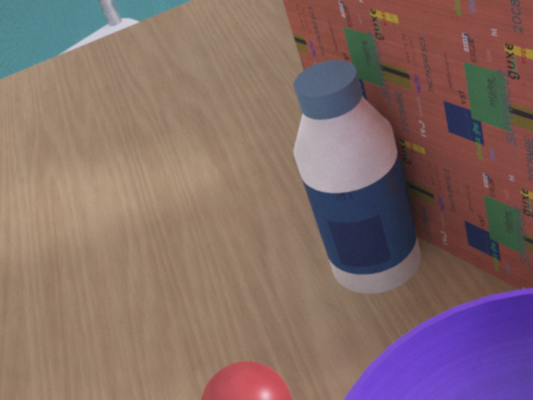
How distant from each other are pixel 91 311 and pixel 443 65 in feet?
0.857

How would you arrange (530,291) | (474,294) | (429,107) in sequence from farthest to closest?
(474,294) → (429,107) → (530,291)

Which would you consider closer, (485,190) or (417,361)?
(417,361)

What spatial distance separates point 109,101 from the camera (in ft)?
2.208

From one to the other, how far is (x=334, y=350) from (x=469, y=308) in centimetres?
9.1

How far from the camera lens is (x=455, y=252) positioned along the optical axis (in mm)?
420

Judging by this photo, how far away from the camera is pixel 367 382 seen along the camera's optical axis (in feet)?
1.042

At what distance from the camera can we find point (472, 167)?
1.190 ft

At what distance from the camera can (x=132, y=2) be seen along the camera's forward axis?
2.895 metres

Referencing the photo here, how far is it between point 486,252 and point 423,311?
0.044 metres

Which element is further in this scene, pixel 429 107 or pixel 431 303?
pixel 431 303

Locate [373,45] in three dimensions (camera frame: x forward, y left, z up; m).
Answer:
(0.366, -0.050, 0.072)

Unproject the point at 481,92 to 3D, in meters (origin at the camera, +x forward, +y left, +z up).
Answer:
(0.326, -0.090, 0.045)

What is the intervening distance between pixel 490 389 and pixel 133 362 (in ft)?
0.641

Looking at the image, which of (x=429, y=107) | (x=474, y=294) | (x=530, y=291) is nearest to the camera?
(x=530, y=291)

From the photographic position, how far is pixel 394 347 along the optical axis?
0.325m

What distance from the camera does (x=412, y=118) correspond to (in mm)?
377

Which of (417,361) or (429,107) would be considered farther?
(429,107)

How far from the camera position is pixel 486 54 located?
310 millimetres

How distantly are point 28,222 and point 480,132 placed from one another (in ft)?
1.151

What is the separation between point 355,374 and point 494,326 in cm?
8.0

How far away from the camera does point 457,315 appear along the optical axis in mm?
330

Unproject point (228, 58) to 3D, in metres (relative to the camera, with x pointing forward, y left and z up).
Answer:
(0.669, 0.032, 0.121)
